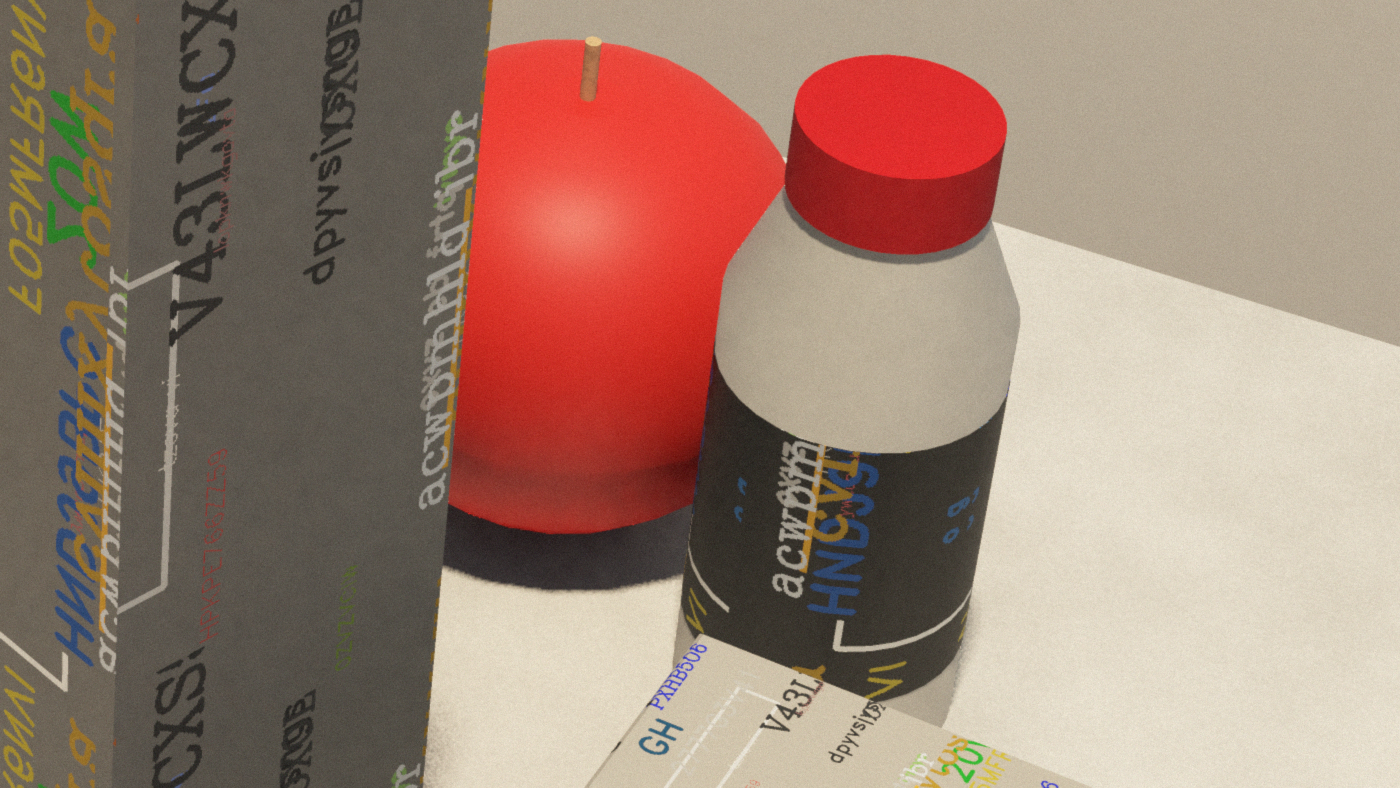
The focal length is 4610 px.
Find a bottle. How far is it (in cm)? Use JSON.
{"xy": [859, 391], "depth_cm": 64.8}
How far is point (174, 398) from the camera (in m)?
0.55
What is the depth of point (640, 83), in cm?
70.7
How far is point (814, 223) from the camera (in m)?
0.64
